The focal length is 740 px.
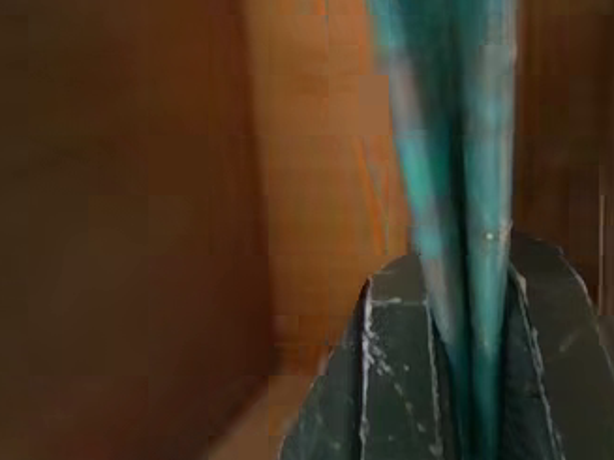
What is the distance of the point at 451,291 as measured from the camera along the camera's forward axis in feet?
0.23

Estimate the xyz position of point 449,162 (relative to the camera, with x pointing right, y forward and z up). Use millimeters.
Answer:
(13, 67, 6)

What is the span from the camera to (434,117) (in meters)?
0.07

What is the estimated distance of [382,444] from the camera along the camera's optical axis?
0.06m

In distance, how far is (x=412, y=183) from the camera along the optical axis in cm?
6.9

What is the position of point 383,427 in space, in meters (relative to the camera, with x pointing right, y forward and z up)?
(0.007, 0.063, -0.017)

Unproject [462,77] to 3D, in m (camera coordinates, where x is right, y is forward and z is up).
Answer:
(0.014, 0.064, 0.013)

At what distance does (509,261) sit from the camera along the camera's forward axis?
7.6 cm

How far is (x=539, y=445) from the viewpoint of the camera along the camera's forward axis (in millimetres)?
62

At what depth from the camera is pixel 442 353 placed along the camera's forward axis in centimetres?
6.9

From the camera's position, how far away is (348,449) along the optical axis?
62 mm

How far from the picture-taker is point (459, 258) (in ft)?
0.23
